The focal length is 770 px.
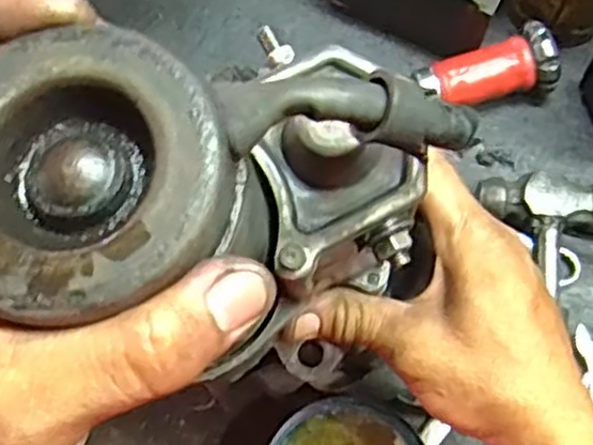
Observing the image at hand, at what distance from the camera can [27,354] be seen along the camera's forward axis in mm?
179

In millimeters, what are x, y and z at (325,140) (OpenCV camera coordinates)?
(9, -26, 238)

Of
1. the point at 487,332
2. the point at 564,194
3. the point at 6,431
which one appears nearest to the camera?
the point at 6,431

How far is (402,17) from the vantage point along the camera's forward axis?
1.781ft

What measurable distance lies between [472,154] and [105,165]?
394 mm

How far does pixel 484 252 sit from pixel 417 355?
1.99 inches

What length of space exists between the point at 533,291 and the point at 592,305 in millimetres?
227

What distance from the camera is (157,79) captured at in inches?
7.50

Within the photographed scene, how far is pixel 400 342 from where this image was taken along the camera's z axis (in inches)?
12.58

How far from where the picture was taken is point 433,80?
527 millimetres

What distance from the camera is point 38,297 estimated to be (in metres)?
0.178

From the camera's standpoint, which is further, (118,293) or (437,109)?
(437,109)

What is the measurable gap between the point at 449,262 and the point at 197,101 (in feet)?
0.545

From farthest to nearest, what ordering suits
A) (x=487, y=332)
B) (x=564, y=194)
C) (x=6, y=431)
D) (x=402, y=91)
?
(x=564, y=194), (x=487, y=332), (x=402, y=91), (x=6, y=431)

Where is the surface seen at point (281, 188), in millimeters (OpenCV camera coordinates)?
(-5, -11, 252)

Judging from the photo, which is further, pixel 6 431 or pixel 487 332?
pixel 487 332

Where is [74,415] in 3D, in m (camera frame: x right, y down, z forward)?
(-0.049, 0.043, 0.177)

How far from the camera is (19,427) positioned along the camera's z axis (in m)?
0.175

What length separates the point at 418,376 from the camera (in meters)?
0.317

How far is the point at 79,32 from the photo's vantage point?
7.75 inches

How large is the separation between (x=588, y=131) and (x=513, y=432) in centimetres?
31.3

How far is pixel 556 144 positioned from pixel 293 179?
0.347 m

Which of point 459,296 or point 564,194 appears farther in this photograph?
point 564,194
